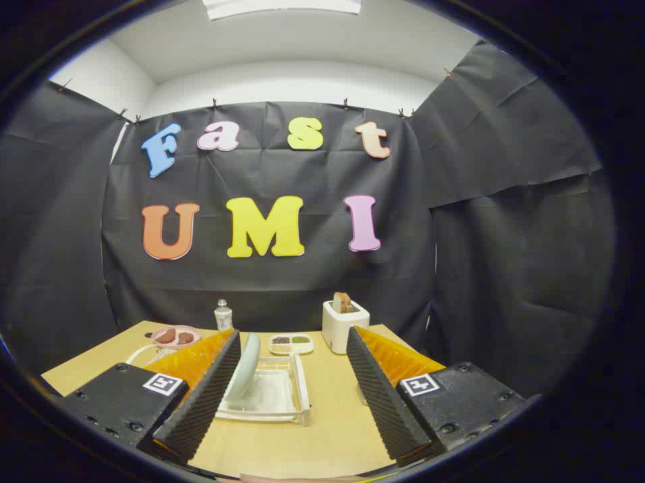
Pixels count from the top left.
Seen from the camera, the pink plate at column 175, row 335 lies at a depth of 61 cm.
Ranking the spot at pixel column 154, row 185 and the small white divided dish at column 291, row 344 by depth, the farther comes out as the spot at pixel column 154, row 185.
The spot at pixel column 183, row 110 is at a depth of 88 cm.
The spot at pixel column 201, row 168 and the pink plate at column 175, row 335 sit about 88 cm from each other.
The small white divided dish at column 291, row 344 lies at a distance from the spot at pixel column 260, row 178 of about 82 cm.
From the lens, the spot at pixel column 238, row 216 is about 91 cm away.
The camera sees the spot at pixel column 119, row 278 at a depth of 69 cm.
